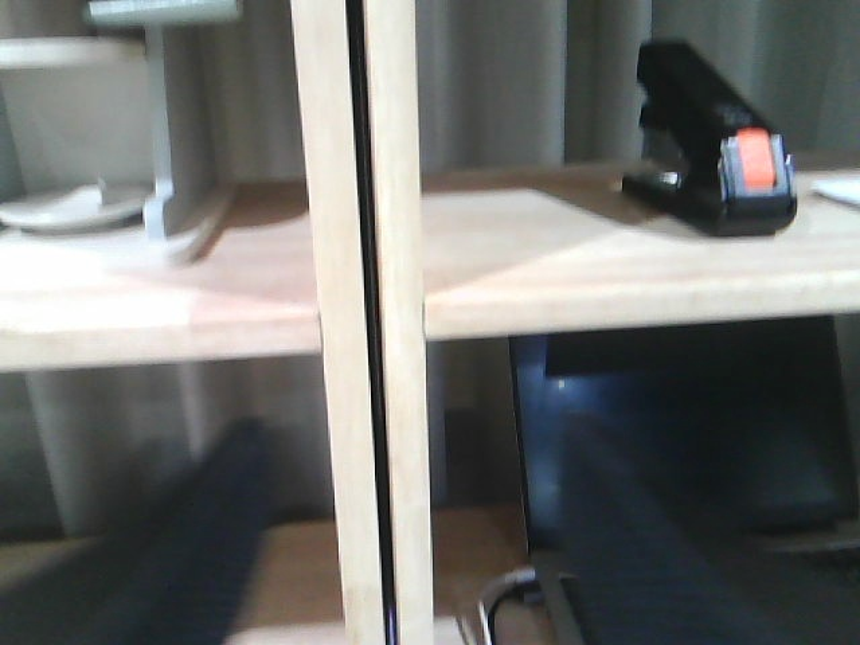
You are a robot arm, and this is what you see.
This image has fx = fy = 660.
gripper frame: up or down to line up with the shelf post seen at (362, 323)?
down
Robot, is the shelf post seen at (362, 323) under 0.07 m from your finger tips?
no
